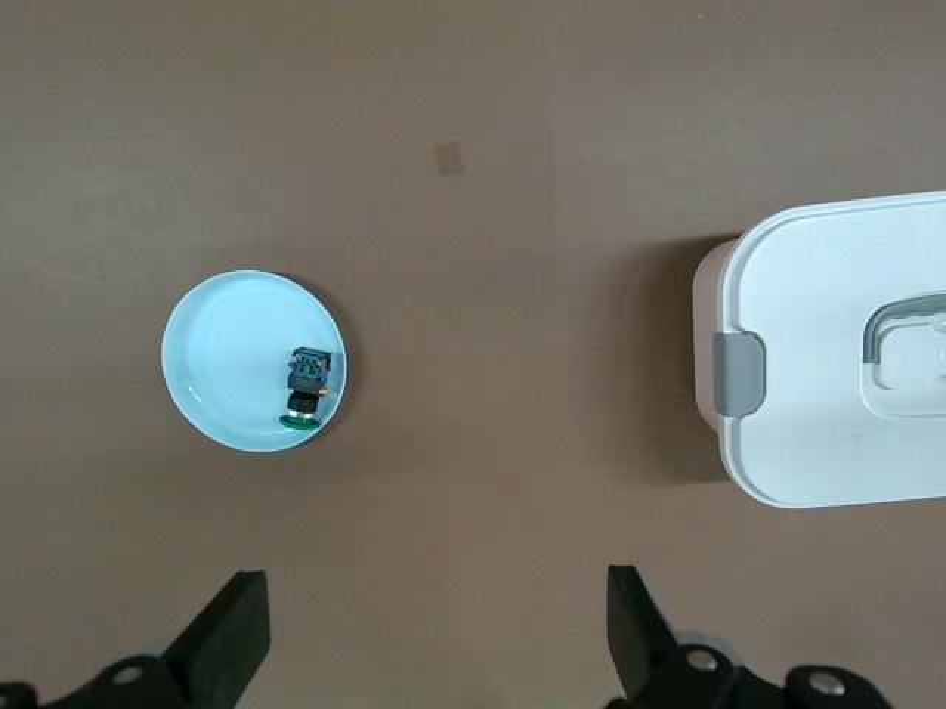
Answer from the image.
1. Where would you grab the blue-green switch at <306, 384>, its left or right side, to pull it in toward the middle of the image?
right
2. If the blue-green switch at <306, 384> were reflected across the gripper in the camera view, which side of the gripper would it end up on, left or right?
right
